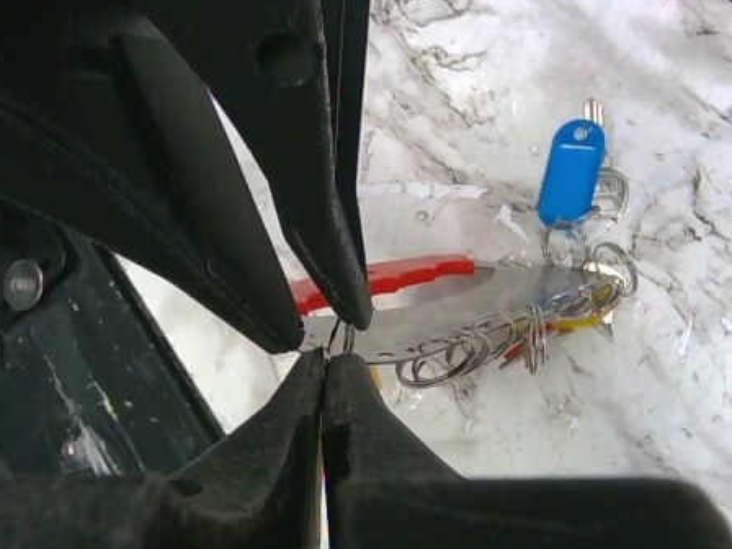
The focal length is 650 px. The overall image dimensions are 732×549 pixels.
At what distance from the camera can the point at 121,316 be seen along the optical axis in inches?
13.95

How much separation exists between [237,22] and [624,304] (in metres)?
0.234

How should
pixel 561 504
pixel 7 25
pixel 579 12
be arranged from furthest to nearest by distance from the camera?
pixel 579 12 → pixel 7 25 → pixel 561 504

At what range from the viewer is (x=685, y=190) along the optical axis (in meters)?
0.264

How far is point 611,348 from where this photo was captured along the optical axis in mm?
267

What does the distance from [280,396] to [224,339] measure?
0.744 feet

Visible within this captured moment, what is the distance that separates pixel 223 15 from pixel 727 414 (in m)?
0.253

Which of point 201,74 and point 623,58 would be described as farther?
point 623,58

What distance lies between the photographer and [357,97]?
13.9 centimetres

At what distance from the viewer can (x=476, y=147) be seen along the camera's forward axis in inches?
11.66

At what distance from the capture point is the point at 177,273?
0.379 ft

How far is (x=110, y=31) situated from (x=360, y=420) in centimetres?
7.4

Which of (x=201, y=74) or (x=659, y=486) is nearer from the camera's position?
(x=659, y=486)

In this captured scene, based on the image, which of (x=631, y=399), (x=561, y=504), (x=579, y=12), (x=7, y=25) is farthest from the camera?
(x=579, y=12)

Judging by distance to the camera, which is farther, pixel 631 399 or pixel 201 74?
pixel 631 399

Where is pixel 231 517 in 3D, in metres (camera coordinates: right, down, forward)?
(-0.009, 0.016, 0.041)

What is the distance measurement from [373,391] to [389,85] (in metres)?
0.228

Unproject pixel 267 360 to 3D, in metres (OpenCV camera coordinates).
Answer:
(-0.049, 0.043, 0.321)

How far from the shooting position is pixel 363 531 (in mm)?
32

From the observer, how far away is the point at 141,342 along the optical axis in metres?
0.348

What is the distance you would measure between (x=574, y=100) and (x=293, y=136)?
0.222 meters

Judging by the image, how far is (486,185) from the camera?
29.3 cm

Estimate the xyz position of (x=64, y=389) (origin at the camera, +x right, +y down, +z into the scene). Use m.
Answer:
(-0.171, 0.065, 0.360)
